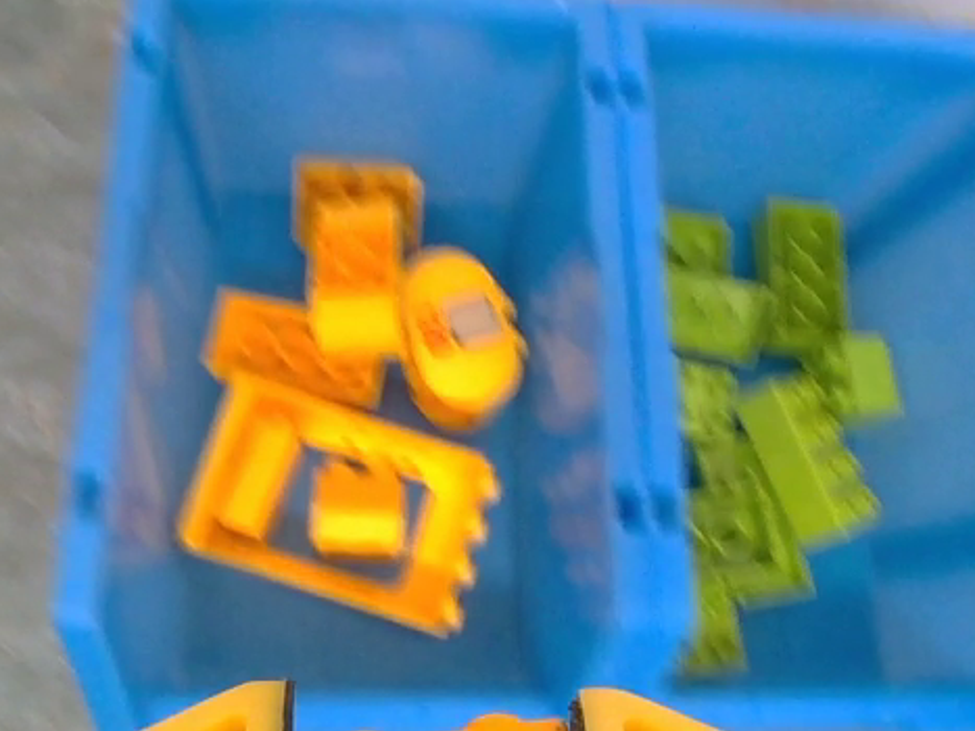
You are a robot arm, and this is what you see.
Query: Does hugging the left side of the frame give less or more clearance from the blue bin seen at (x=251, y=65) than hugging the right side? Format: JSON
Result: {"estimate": "less"}
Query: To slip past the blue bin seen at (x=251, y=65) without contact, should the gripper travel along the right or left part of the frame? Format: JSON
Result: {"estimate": "right"}
